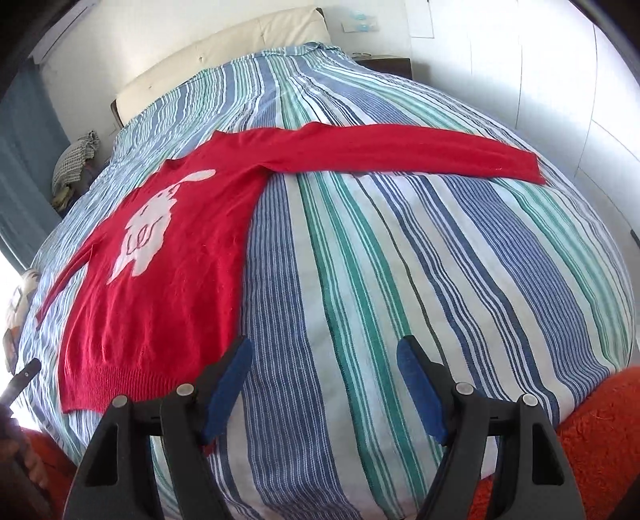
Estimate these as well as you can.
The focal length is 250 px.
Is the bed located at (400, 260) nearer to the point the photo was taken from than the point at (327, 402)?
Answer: Nope.
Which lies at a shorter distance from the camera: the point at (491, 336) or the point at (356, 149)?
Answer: point at (491, 336)
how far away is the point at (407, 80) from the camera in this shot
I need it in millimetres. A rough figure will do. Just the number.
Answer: 427
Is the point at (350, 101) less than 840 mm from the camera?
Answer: Yep.
